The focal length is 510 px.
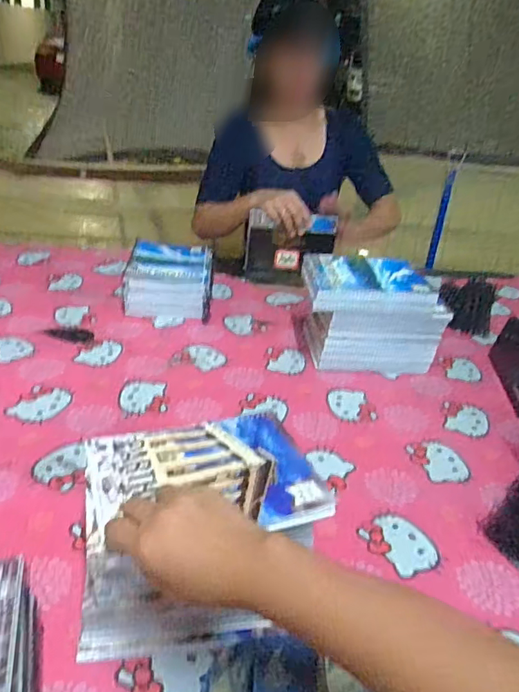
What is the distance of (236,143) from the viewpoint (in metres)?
1.33

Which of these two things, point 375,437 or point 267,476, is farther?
point 375,437

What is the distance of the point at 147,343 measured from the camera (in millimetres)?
896

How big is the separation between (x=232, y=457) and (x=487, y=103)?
1.73 metres

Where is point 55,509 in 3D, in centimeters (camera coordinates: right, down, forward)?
(-22.9, 18.4, 57.1)

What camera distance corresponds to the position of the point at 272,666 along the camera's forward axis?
1.342 feet

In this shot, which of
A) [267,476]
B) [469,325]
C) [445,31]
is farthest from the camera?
[445,31]

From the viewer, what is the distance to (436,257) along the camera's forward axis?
2.02 metres

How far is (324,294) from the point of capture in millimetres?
809

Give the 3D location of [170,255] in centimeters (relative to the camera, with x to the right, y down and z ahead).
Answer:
(-18.5, -18.9, 106.2)

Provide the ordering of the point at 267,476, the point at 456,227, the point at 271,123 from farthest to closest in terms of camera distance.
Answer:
the point at 456,227 → the point at 271,123 → the point at 267,476

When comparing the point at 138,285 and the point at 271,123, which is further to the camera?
the point at 271,123

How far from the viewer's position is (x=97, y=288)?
1.08 metres

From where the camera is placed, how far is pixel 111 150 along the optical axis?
1.76 metres

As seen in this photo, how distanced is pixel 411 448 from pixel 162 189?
1415 millimetres

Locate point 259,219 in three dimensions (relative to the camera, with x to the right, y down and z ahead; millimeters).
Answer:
(-1, -290, 1162)

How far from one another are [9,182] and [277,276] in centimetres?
120.4

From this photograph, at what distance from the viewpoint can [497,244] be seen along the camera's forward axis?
1987 mm

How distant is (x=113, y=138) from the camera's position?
1772 millimetres

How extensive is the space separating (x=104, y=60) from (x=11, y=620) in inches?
69.27

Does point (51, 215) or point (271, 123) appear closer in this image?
point (271, 123)

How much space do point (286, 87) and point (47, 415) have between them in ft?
3.26

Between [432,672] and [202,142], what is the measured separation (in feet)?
5.73
